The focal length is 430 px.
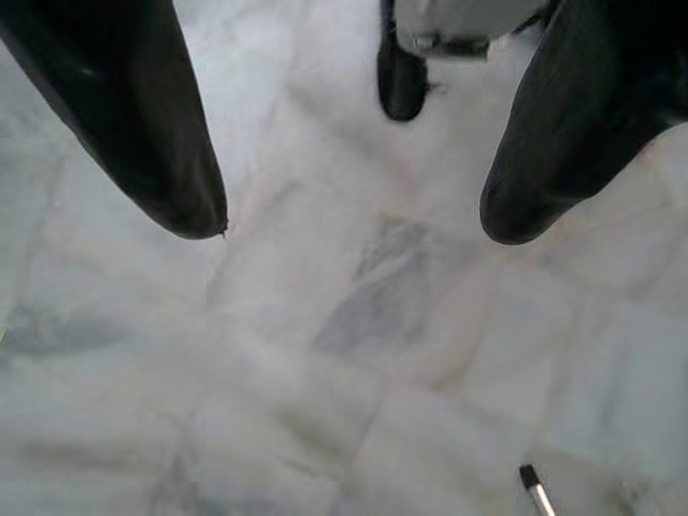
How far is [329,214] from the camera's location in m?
0.620

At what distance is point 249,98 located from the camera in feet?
1.914

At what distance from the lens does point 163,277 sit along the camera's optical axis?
2.053 ft

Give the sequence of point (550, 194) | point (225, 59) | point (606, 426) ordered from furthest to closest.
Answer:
point (606, 426), point (225, 59), point (550, 194)

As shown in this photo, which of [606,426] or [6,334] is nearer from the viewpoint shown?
[6,334]

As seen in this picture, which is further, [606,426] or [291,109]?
[606,426]

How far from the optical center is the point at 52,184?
0.601 metres

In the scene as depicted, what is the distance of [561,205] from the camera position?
8.1 cm

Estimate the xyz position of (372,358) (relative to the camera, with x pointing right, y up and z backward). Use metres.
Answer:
(0.042, -0.149, -0.661)

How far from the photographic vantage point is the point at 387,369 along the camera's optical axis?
66.6 cm

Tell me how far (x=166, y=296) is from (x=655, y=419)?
898mm

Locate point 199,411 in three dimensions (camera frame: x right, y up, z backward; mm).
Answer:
(-230, -234, -667)

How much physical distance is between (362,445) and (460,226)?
15.15 inches

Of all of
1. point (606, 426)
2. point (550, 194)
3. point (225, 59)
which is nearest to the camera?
point (550, 194)

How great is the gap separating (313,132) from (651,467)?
0.868 metres

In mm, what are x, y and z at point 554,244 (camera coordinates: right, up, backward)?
(326, 28, -664)

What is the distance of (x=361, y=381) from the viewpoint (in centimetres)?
66.6

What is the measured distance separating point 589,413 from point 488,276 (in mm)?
359

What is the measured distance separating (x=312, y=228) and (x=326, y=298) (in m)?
0.107

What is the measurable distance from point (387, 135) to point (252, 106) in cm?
19.2

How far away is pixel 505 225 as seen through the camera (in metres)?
0.096

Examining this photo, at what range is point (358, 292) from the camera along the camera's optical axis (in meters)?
0.643

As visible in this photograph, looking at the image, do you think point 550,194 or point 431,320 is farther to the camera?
point 431,320
